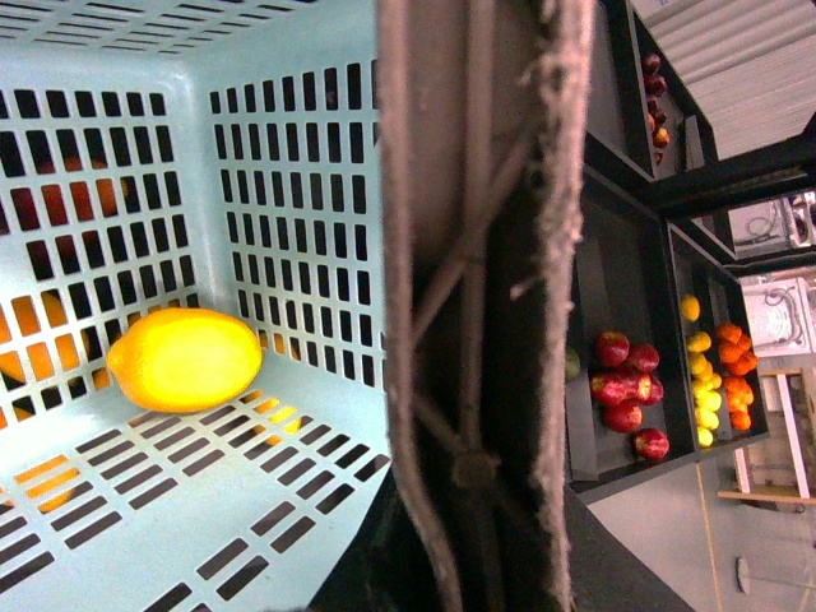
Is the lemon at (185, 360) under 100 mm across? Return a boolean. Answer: true
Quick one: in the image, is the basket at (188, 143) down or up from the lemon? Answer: up
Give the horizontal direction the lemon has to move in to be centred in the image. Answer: right
